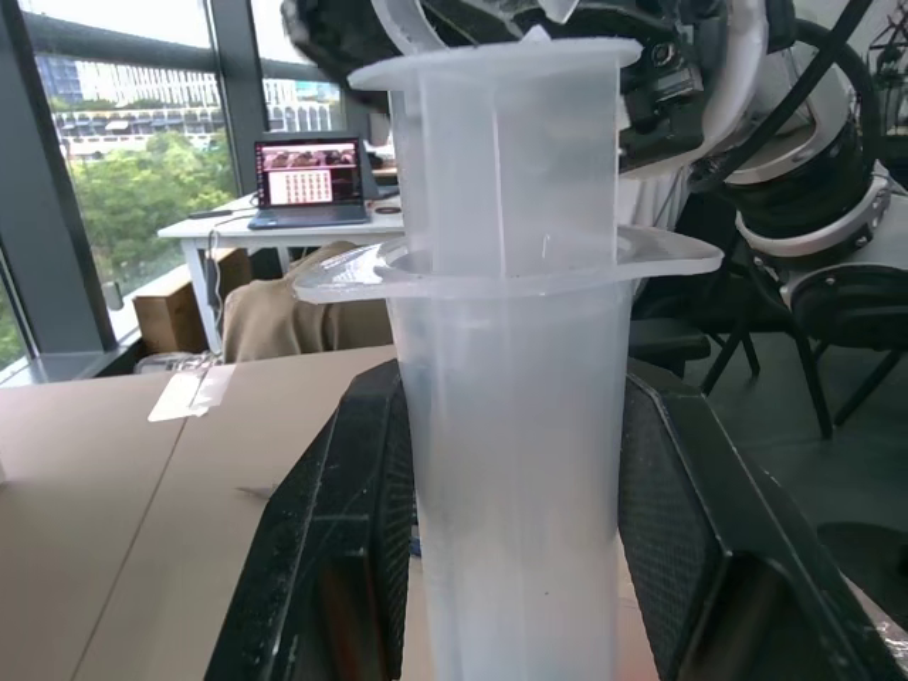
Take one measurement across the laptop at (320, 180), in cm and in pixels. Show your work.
Physical span ~ 25.2 cm
Edges: (257, 183), (361, 179)
Span in pixels = sqrt((361 - 257)**2 + (183 - 179)**2) = 104 px
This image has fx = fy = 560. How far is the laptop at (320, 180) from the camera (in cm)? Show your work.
Depth = focal length * physical span / span in pixels = 560 * 25.2 / 104 = 135.7 cm
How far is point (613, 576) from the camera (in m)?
0.096
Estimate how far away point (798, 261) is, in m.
0.264
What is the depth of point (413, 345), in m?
0.081
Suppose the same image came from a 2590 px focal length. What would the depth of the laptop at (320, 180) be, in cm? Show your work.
Depth = focal length * physical span / span in pixels = 2590 * 25.2 / 104 = 627.6 cm
